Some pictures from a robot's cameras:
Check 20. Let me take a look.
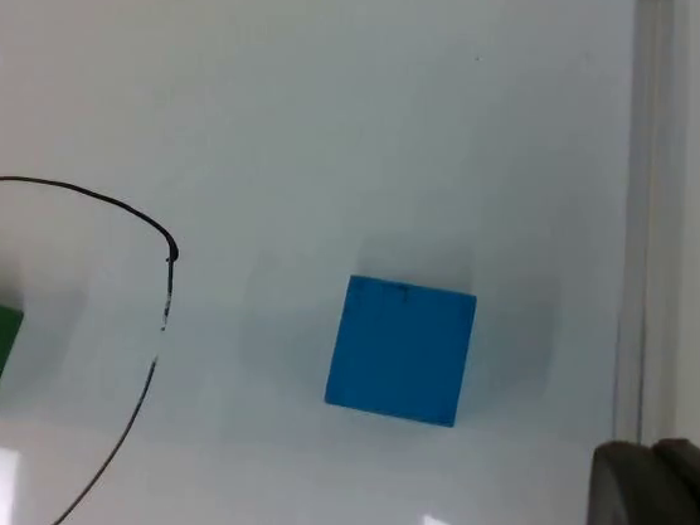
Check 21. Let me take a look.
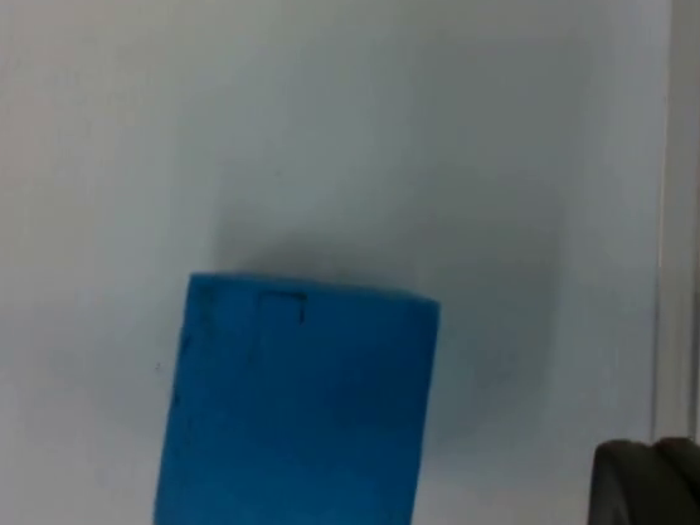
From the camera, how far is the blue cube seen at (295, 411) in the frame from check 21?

It's roughly 14.0 centimeters from the lens.

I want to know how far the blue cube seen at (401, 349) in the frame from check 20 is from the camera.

Approximately 28.3 centimeters.

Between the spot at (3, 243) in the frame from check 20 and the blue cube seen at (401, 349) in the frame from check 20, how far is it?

Looks like 21.1 centimeters.

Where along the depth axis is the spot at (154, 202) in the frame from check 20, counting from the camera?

The spot at (154, 202) in the frame from check 20 sits about 36.8 centimeters away.

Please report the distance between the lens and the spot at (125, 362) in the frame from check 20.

That's 35.1 centimeters.

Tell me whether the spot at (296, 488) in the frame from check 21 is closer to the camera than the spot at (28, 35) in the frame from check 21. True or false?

True.

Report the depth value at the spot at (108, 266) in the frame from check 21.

That's 19.5 centimeters.

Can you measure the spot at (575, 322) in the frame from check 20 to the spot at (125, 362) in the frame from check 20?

I get 20.1 centimeters.

